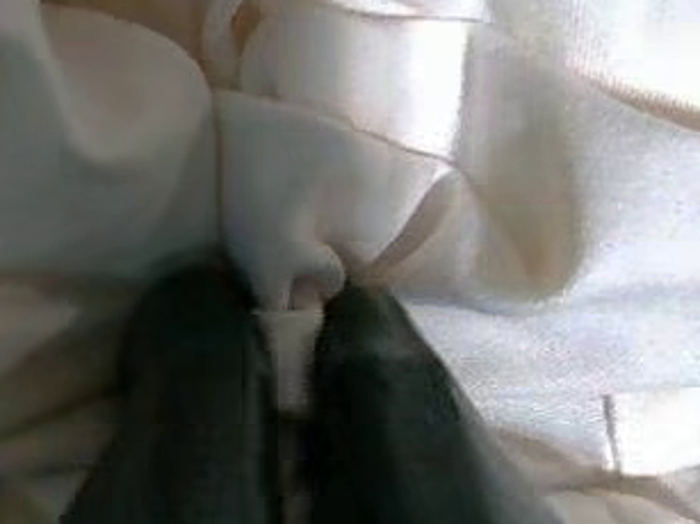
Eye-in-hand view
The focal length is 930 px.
Operator: How far off is the spot at <584, 194> from whoever took this picture? No need to be exact.
Robot: around 9 cm
Operator: Let me know the depth of the spot at <511, 315>. No need to be exact.
Robot: around 9 cm
Operator: How far away from the viewer does the spot at <434, 178> sit? No need to be exact.
Robot: around 9 cm
Operator: Give me the range from the camera to the spot at <10, 281>. No need to be exact.
Robot: around 8 cm
Operator: What's the as-the-crow-flies distance from the spot at <669, 156> to the spot at <311, 174>? No need to be exact.
Robot: around 3 cm
Operator: I need to know: is the spot at <441, 105> over 7 cm from the camera? Reply YES or NO.
Robot: YES
Operator: So how far is the spot at <434, 178> from the spot at <10, 281>? No need to be exact.
Robot: around 4 cm
Operator: camera to the spot at <311, 174> distance pls
No need to be exact.
Robot: around 8 cm
